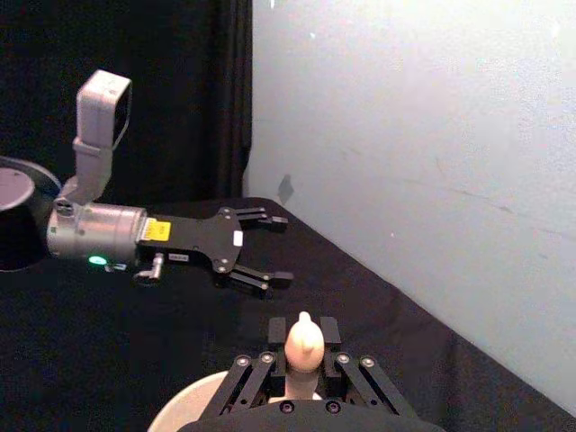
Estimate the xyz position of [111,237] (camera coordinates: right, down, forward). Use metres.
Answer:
(-0.158, 0.019, 0.318)

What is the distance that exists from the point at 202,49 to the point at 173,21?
8.9 centimetres

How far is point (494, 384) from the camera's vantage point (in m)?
0.378

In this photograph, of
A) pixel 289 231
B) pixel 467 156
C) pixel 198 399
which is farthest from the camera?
pixel 289 231

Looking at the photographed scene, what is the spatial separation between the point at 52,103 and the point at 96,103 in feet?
2.236

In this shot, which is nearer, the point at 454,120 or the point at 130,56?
the point at 454,120

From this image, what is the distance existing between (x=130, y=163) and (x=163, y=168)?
8.3 cm

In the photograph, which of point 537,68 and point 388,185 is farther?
point 388,185

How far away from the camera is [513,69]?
0.377 meters

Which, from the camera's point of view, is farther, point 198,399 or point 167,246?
point 167,246

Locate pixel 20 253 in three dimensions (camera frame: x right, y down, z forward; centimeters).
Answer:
(-23.7, 3.3, 31.2)

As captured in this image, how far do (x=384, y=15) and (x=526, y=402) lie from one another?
20.61 inches

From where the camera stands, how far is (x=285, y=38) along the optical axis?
76.0cm

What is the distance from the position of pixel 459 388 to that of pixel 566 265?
0.166 metres

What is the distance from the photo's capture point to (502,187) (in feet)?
1.309

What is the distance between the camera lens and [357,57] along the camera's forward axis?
0.577 meters

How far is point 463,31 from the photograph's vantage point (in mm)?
420

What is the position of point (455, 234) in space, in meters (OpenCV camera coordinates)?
(0.220, 0.024, 0.457)

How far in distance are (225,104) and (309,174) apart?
33.3 cm

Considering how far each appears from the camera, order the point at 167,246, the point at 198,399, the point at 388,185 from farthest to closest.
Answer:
the point at 388,185 → the point at 167,246 → the point at 198,399

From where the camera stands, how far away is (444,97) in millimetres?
451

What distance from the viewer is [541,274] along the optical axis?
0.373 m

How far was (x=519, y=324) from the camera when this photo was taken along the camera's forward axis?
1.303 feet
